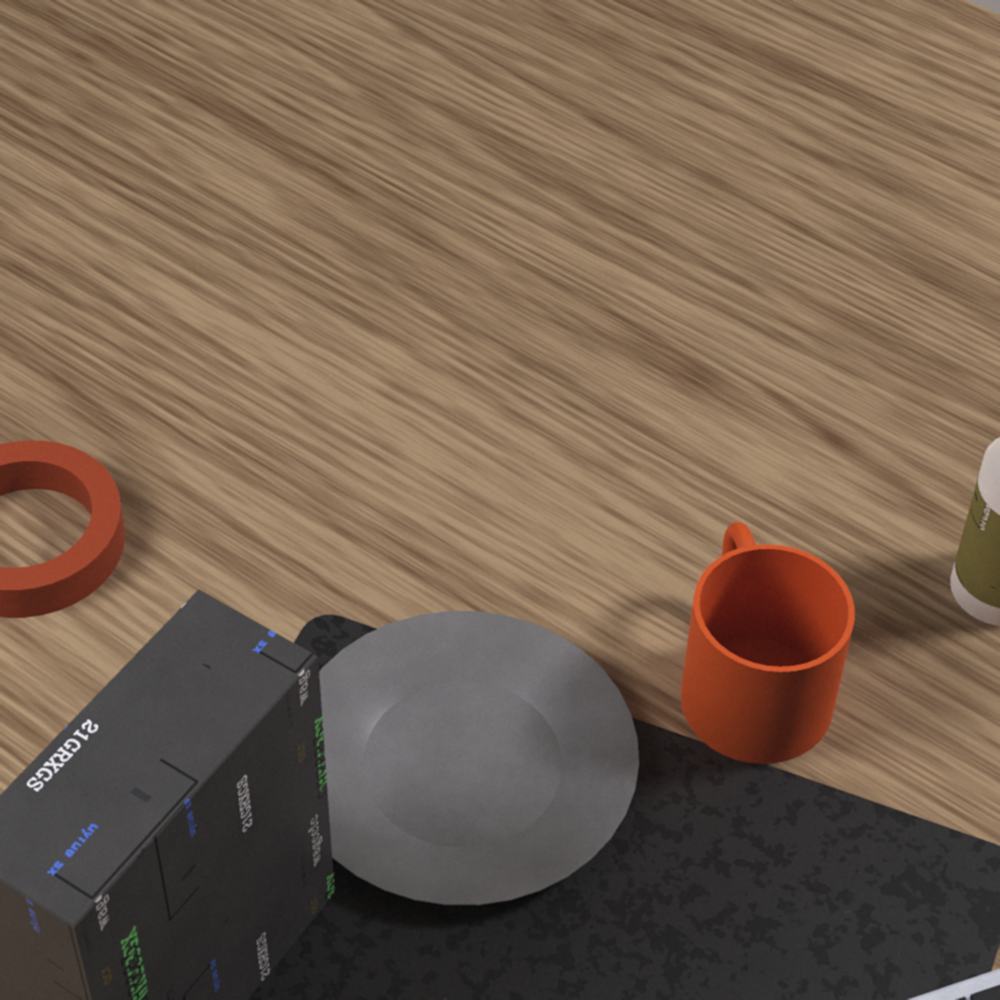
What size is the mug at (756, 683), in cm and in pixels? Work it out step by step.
Real span ≈ 11.2 cm
Edges: (739, 760), (787, 547)
Span in pixels = √((787 - 739)² + (760 - 547)²) = 218 px
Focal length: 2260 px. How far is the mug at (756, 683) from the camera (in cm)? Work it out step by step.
Depth = focal length × real span / span in pixels = 2260 × 11.2 / 218 = 116.1 cm
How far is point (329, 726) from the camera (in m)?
1.157
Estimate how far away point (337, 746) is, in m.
1.150
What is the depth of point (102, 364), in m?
1.336
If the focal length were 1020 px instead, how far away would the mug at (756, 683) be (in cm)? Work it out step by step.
Depth = focal length × real span / span in pixels = 1020 × 11.2 / 218 = 52.4 cm
